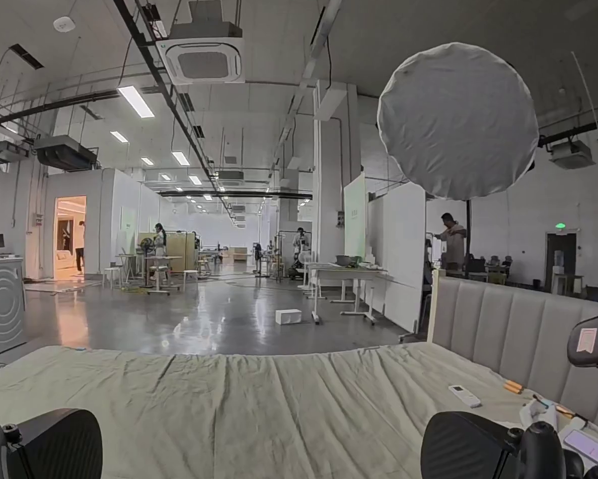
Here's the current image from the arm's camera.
**Depth to the point at column 140, row 35, please.
a: 8.12 m b: 1.52 m c: 2.66 m d: 4.64 m**
c

**Given the point at column 116, row 379 and the point at column 271, row 292, return the one farther from the camera.
a: the point at column 271, row 292 b: the point at column 116, row 379**
a

**Judge whether the point at column 230, row 32 lies more than 2 m away from the camera.
a: No b: Yes**
b

**Tell me if the point at column 123, row 42 is nearer to the camera than 3 m.
a: No b: Yes**
a

**whether the point at column 303, row 25 is farther from the viewer than the point at column 318, row 136
a: Yes b: No**
b

